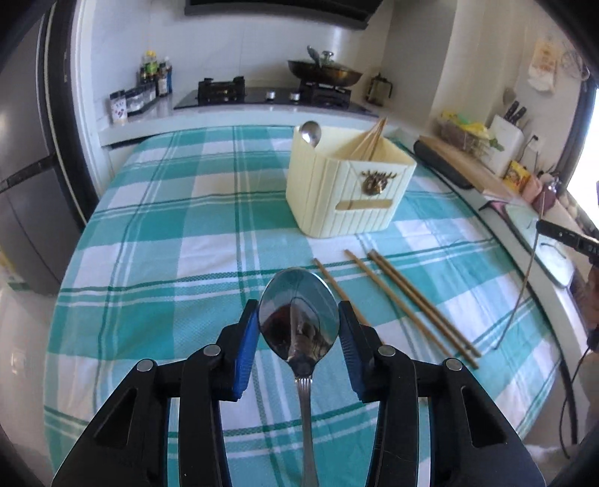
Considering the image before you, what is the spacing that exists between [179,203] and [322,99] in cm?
74.8

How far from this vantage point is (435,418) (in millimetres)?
49

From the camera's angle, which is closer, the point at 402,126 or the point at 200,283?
the point at 200,283

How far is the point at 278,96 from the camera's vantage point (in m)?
0.757

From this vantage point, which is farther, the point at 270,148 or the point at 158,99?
the point at 158,99

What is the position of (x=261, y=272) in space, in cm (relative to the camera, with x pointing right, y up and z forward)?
(-4.3, -3.0, 27.8)

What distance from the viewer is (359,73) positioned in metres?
0.719

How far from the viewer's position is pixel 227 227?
32.2 centimetres

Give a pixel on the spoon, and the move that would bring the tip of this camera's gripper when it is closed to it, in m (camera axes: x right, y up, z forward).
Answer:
(298,322), offset (0.001, 0.000, -0.027)

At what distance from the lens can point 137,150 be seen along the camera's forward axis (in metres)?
0.479

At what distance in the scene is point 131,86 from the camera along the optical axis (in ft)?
1.946

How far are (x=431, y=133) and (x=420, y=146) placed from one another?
1.157 feet

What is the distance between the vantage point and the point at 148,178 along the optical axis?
0.390 meters

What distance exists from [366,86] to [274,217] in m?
1.209

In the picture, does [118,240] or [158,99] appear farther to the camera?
[158,99]

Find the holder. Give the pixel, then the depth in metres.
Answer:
(348, 195), 0.284 metres

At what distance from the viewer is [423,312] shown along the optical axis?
0.264 metres

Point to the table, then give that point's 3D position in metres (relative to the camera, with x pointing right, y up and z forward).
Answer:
(157, 240), at (-0.198, 0.011, 0.286)

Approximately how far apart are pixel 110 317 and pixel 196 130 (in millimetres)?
561

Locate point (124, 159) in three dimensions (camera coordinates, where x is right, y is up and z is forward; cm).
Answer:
(-55.8, 28.7, 55.1)
